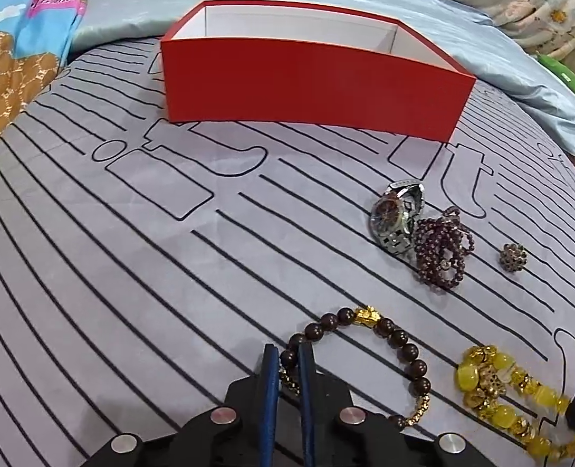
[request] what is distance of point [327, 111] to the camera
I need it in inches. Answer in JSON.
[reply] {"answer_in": 8.9}
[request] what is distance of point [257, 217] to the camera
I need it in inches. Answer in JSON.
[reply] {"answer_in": 6.7}
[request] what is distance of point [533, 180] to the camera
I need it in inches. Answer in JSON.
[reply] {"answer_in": 9.4}
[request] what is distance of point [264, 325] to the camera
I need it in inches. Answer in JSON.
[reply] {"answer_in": 5.2}
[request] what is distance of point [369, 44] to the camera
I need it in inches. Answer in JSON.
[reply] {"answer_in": 13.3}
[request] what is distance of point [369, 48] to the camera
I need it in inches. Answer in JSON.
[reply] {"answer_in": 13.4}
